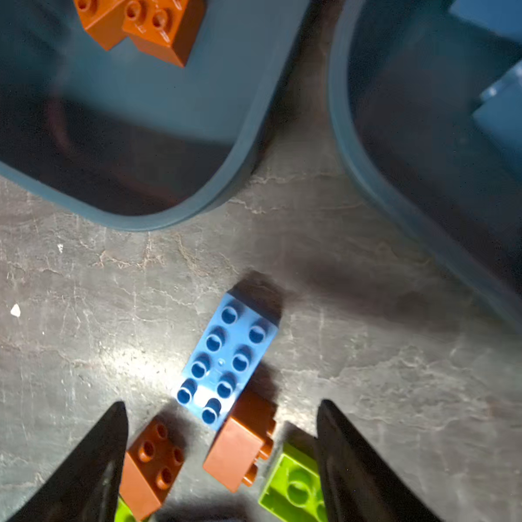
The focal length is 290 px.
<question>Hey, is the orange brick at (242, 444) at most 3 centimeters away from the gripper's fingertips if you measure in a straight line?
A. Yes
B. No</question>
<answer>B</answer>
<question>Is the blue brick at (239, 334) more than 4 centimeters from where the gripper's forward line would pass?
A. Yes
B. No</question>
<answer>B</answer>
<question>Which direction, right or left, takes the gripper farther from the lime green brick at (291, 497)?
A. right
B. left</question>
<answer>B</answer>
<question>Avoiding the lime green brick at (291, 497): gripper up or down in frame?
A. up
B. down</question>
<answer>A</answer>
